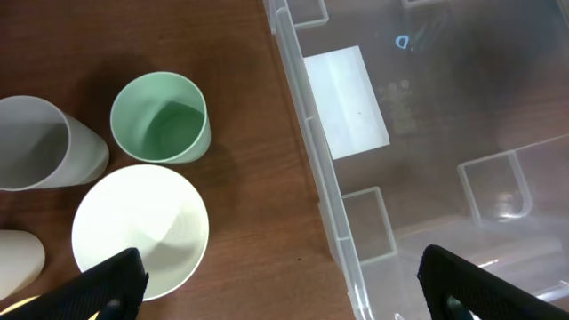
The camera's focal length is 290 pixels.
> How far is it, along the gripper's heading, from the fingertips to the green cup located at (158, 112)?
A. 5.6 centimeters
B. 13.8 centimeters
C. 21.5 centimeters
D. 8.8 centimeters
C.
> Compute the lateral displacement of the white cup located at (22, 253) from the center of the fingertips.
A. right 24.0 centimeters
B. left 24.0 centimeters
B.
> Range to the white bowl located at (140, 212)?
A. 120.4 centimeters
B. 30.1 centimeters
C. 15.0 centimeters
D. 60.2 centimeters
B.
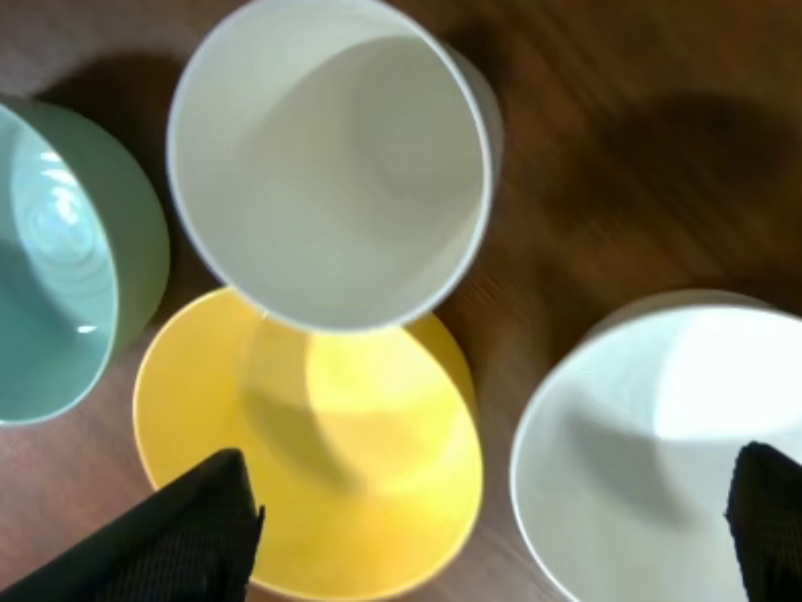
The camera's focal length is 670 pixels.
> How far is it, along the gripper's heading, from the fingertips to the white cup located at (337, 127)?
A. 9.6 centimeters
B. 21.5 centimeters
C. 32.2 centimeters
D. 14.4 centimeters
D.
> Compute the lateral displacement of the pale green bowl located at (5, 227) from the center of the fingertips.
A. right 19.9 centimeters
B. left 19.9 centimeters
B.
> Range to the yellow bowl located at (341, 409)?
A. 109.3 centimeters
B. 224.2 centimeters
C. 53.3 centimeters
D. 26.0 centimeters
D.
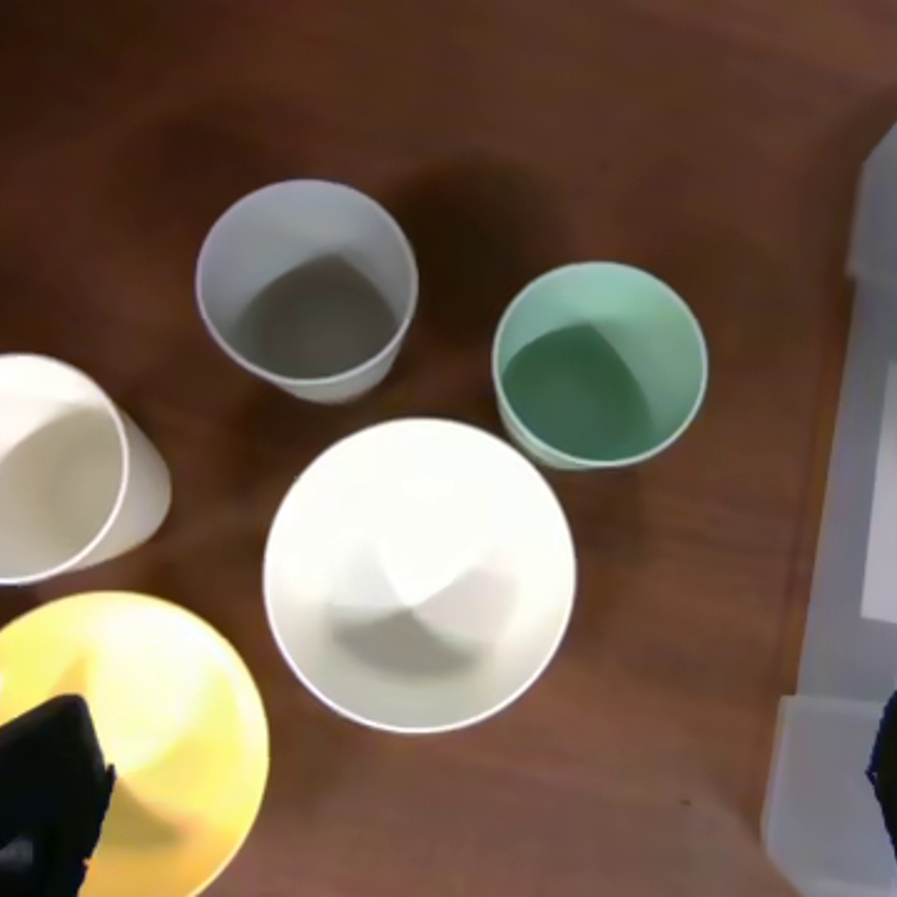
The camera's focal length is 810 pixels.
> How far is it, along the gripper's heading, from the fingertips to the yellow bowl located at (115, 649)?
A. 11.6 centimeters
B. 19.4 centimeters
B.
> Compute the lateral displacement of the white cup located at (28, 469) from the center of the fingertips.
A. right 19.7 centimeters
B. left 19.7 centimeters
B.
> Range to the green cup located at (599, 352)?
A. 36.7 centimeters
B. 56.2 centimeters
A.
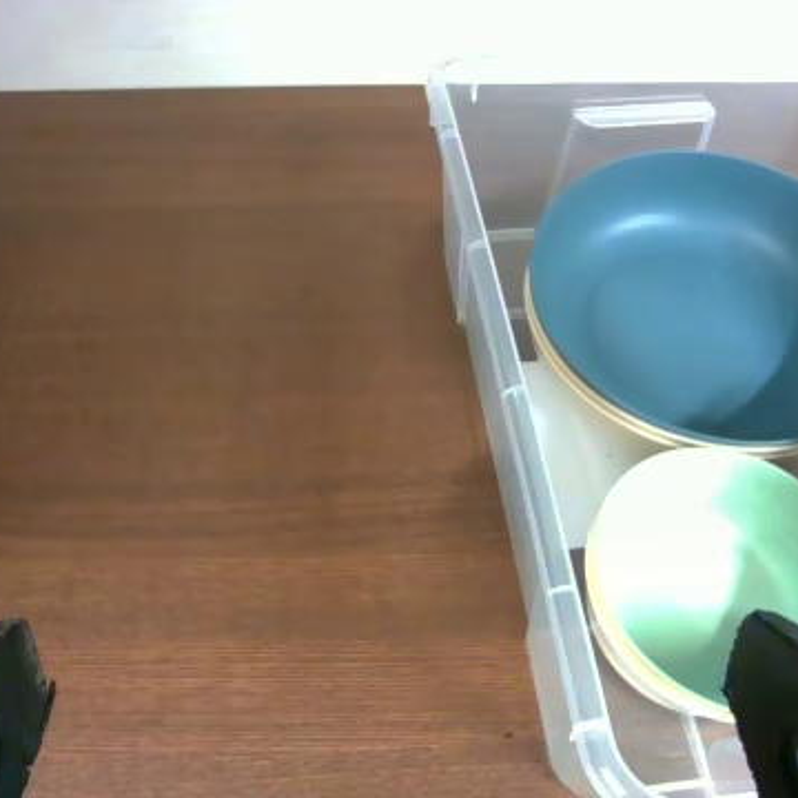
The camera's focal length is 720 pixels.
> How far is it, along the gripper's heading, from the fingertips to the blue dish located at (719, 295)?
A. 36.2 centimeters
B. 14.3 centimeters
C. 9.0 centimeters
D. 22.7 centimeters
A.
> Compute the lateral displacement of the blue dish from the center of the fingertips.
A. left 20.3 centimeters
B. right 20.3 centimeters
B.
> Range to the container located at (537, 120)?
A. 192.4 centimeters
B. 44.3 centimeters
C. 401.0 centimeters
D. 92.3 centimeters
B.
